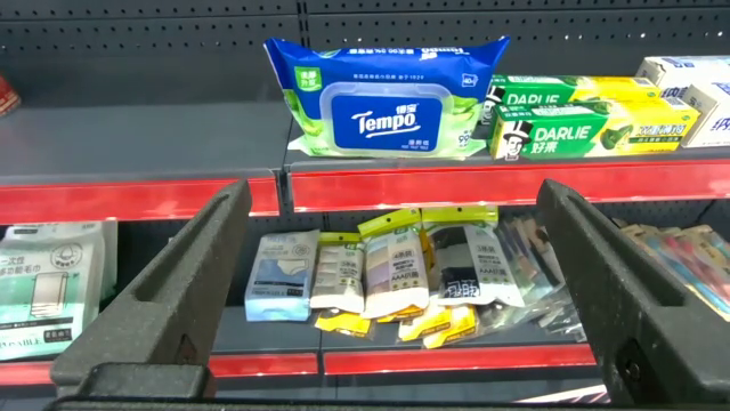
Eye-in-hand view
Of the blue wipes pack at pixel 388,97 and the spot at 372,312, the camera is farther from the spot at 372,312.
Straight-line distance, the spot at 26,51 to the blue wipes pack at pixel 388,97: 600 mm.
The straight-line distance between the spot at 372,312 and the spot at 560,365 is 410 mm.
From where the picture was taken, the spot at 26,51 is about 564 mm away.
The estimated depth of the spot at 248,74 from the camera is 524 mm.
Along the camera's viewing axis, the spot at 30,206 is 369 mm out.
